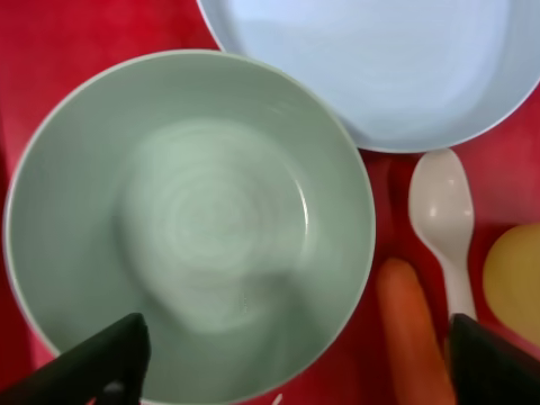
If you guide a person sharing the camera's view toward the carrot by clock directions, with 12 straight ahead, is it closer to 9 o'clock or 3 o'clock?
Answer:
3 o'clock.
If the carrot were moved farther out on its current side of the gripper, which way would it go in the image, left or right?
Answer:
Right.
